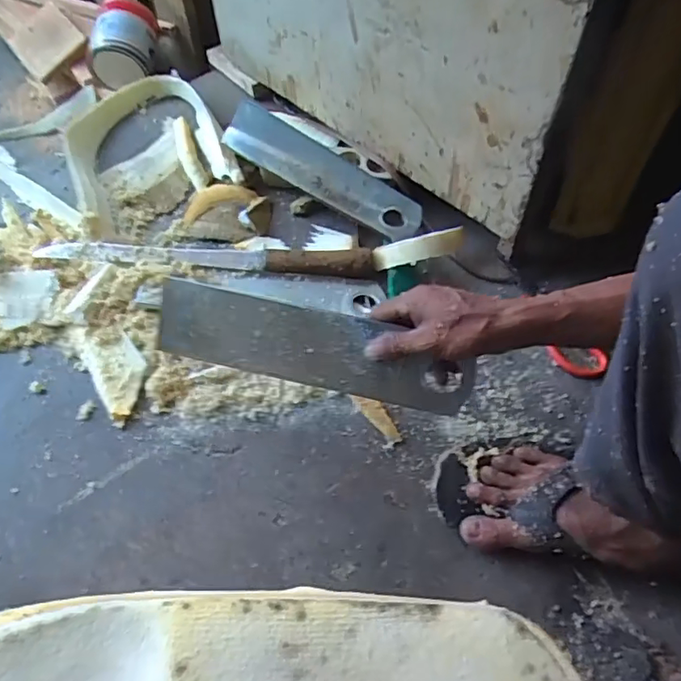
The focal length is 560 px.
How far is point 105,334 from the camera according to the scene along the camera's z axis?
26.51 inches

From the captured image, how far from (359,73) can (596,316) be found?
0.459 m

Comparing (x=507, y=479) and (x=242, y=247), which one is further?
(x=242, y=247)

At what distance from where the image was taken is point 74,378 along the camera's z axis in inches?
26.08

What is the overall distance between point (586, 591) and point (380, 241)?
485 mm

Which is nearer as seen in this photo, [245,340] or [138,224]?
[245,340]

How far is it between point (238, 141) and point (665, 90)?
0.552m

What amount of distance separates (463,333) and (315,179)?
40.7 cm

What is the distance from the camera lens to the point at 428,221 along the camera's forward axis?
0.777 metres

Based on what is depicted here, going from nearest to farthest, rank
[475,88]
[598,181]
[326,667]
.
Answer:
[326,667] → [475,88] → [598,181]

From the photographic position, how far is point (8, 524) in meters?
0.579

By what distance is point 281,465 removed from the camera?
2.009ft

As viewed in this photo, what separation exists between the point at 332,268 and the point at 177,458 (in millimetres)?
302

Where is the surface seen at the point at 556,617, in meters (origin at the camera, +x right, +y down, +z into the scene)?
(0.207, 0.266, 0.537)

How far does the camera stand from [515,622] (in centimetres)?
41.7

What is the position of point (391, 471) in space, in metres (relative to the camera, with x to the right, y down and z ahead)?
(0.056, 0.142, 0.611)

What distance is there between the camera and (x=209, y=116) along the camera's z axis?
86.5 centimetres

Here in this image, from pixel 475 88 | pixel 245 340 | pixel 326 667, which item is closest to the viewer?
pixel 326 667

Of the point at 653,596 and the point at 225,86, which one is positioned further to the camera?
the point at 225,86

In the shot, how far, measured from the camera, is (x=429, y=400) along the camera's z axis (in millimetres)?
539

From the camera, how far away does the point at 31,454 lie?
618mm

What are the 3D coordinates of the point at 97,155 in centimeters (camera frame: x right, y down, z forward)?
(-36.4, -27.6, 83.8)

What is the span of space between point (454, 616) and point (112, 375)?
453 millimetres
